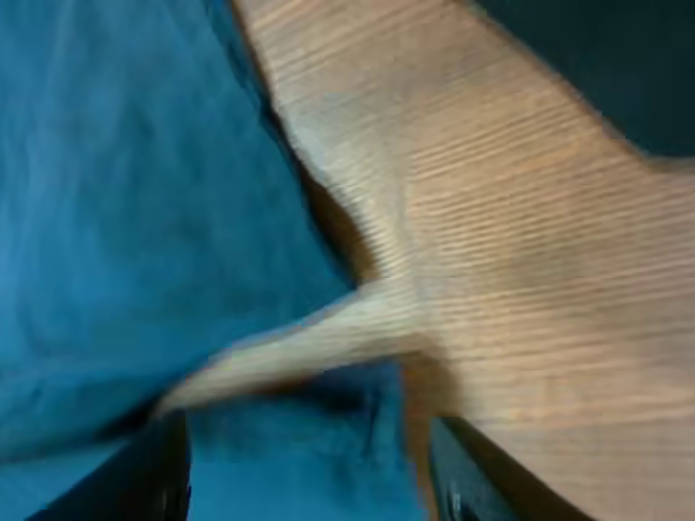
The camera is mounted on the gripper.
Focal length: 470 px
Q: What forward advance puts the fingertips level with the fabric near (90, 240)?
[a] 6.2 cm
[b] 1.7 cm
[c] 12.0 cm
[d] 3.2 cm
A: [c] 12.0 cm
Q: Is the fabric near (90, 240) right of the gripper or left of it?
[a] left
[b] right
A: [a] left
